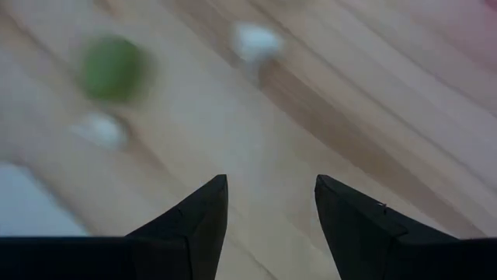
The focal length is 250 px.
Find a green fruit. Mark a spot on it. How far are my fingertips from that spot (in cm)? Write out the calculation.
Where the fingertips would meet: pixel (275, 184), depth: about 10.9 cm
Green fruit: pixel (112, 62), depth: about 20.5 cm
Forward = object depth - fingertip depth = 20.5 - 10.9 = 9.6 cm
Right of the fingertips: about -12.4 cm
Down from the fingertips: about -8.3 cm
Straight-line distance = sqrt(forward^2 + right^2 + down^2) = sqrt(9.6^2 + (-12.4)^2 + (-8.3)^2) = 17.7 cm
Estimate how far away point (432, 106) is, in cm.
18.1
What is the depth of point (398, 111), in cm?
18.7
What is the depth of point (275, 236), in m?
0.214
